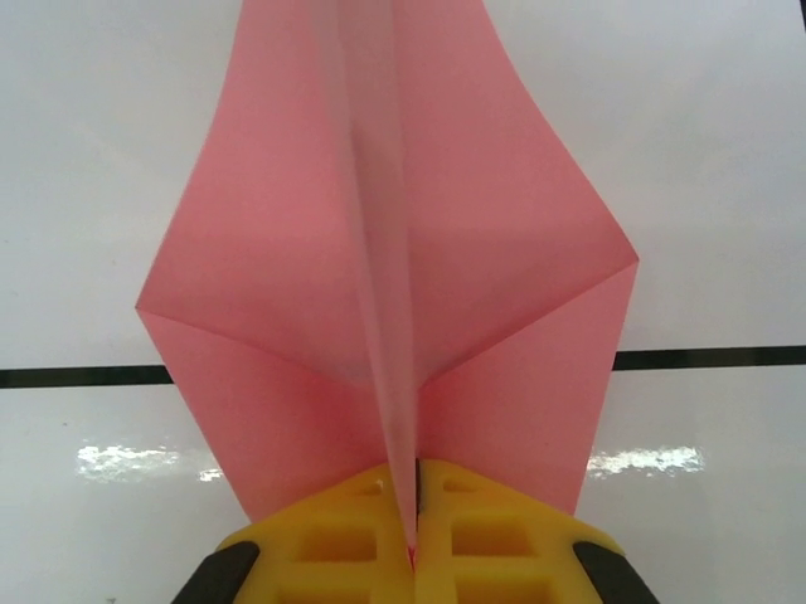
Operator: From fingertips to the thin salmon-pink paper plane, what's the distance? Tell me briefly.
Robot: The thin salmon-pink paper plane is 1.7 inches away.
